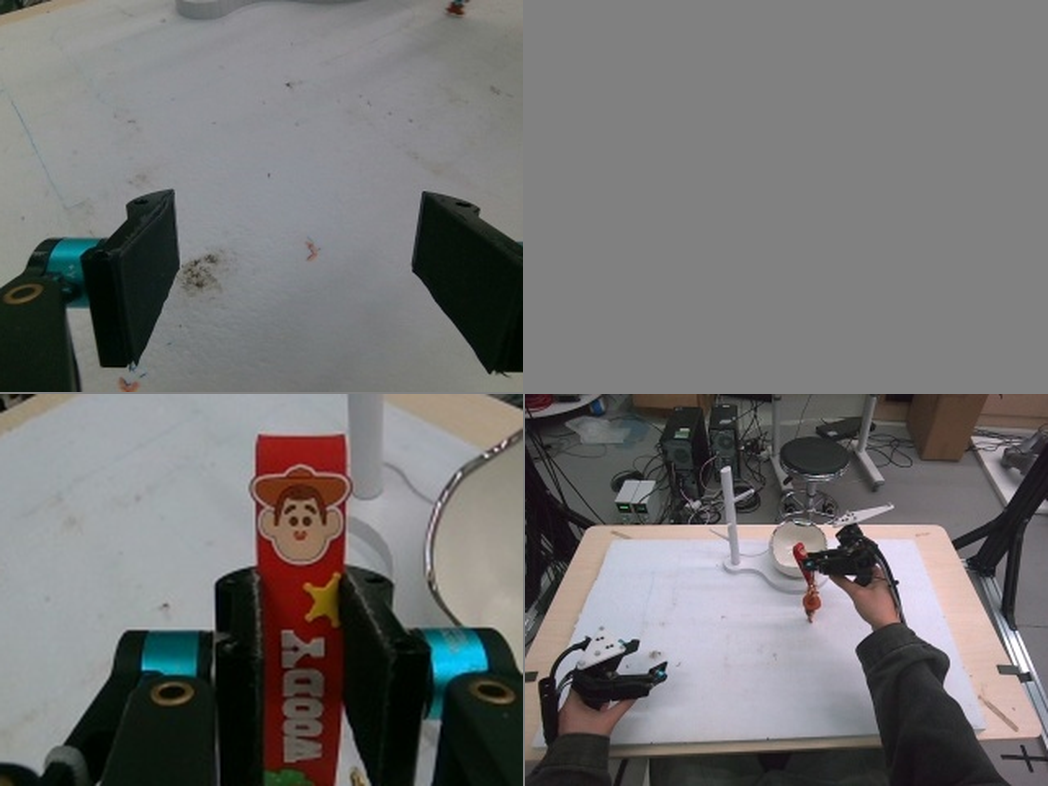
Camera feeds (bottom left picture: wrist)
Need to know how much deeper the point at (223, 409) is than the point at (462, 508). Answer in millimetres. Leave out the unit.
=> 219
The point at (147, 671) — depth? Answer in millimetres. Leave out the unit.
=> 81
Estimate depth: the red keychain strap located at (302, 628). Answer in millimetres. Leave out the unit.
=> 107
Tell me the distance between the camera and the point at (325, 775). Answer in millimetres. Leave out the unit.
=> 124
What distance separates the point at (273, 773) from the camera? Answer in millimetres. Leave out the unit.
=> 125
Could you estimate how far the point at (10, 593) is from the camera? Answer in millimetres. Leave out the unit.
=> 358
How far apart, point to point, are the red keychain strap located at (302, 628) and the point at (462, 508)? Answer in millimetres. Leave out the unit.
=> 161
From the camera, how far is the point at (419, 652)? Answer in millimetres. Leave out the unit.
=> 76
